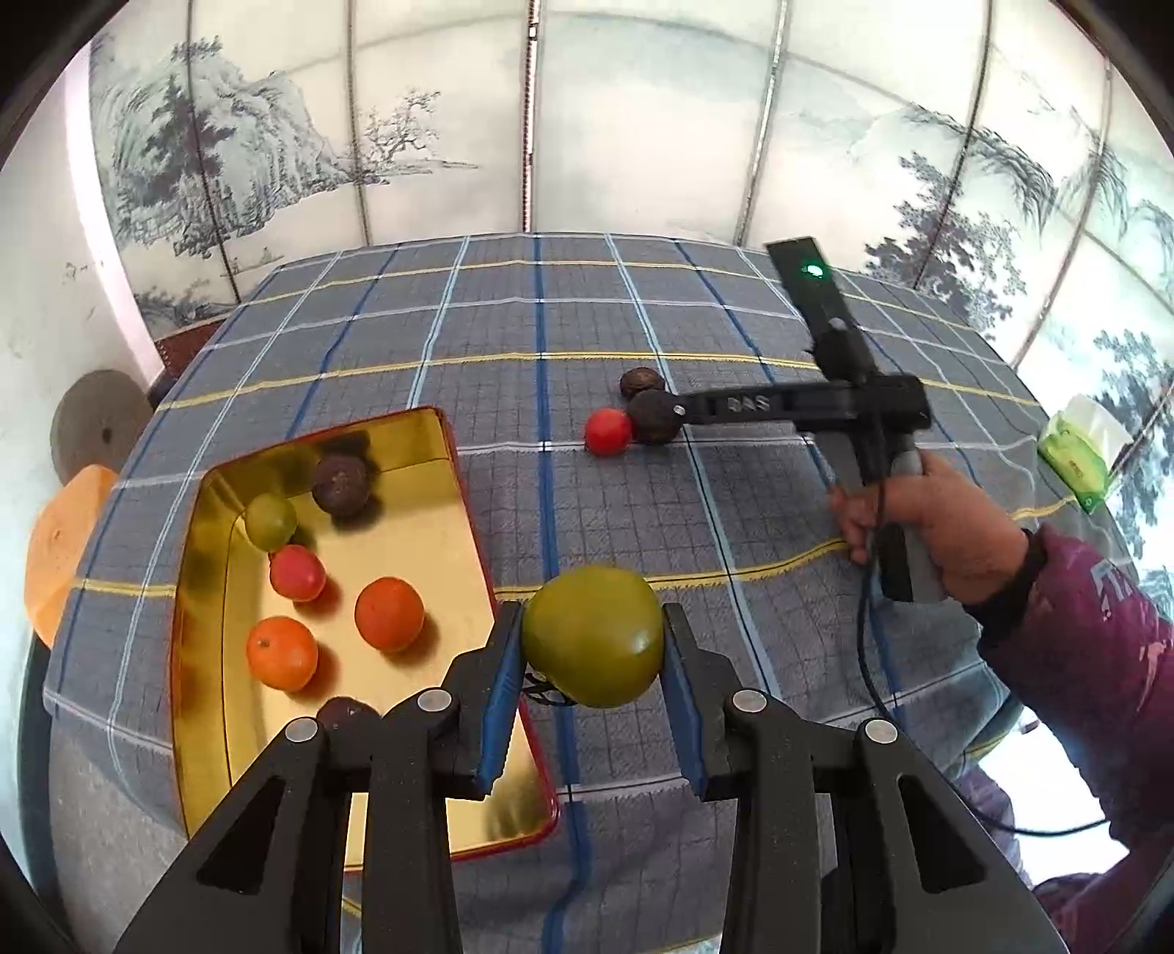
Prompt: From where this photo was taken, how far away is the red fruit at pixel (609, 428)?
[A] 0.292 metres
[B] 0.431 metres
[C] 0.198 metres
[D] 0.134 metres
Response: A

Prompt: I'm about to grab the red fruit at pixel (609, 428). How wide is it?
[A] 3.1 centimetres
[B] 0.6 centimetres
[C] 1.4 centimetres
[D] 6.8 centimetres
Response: A

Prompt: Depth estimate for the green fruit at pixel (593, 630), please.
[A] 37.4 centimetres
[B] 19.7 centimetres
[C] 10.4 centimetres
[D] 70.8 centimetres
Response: C

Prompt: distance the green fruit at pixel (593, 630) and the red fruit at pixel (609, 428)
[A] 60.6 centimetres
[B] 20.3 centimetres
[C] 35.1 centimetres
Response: B

